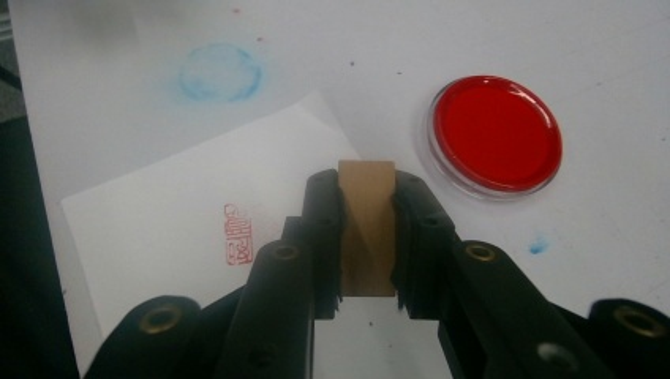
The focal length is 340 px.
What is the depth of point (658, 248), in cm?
19.6
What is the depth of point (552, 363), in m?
0.05
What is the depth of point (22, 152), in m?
0.18
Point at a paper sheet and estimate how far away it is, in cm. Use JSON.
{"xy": [173, 225], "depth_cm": 17.3}
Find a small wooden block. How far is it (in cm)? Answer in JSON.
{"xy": [365, 177], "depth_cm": 9.7}
